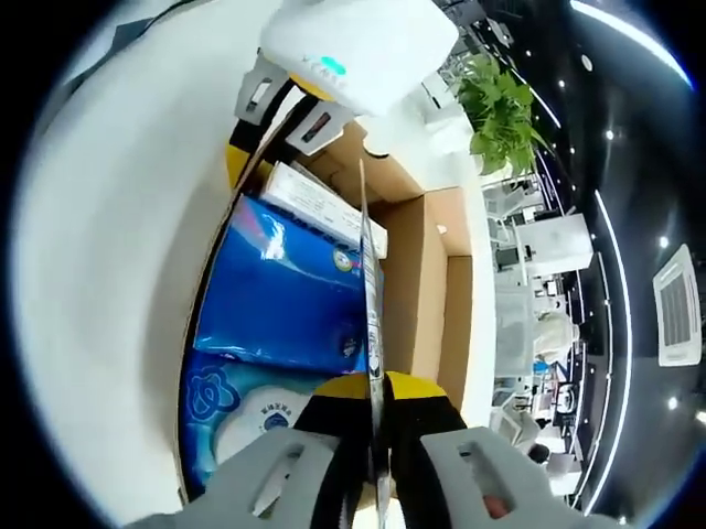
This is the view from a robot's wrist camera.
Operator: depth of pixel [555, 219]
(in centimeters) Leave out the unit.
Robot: 372.5
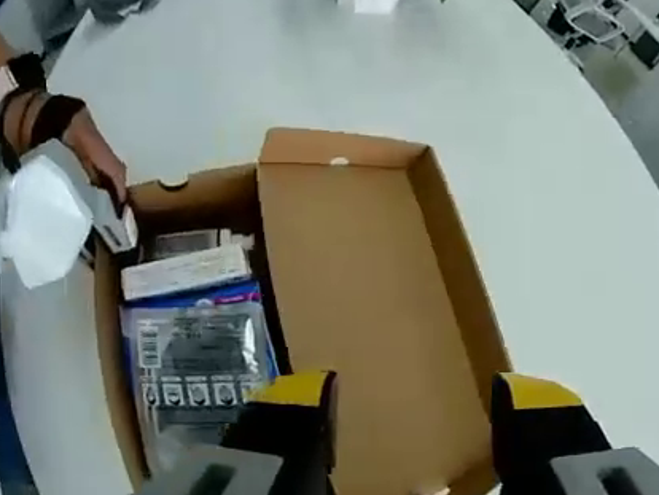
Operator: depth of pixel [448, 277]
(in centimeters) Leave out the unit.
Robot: 28.4
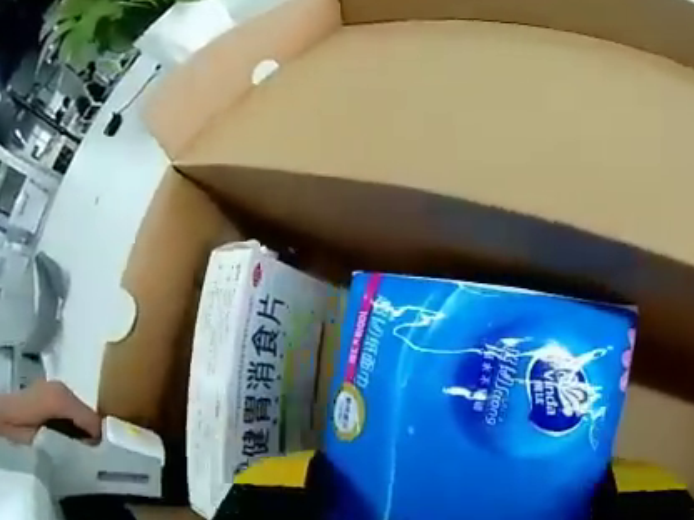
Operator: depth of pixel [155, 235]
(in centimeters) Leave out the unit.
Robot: 15.4
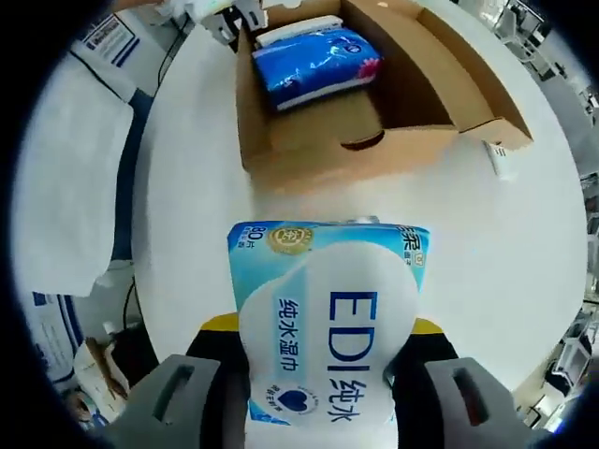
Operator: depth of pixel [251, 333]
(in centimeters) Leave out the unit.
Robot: 7.2
